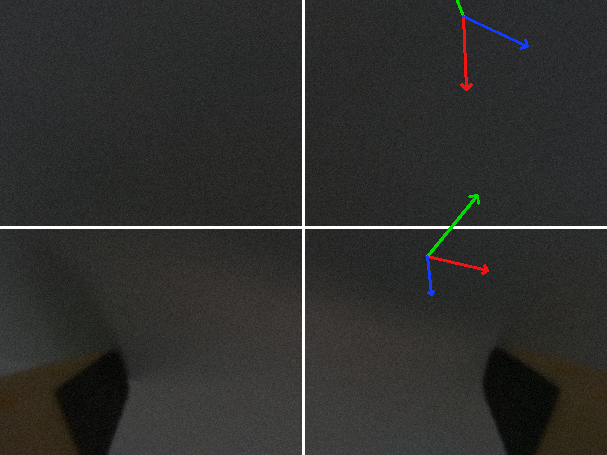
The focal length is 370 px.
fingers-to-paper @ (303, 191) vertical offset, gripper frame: Up 0.05 m
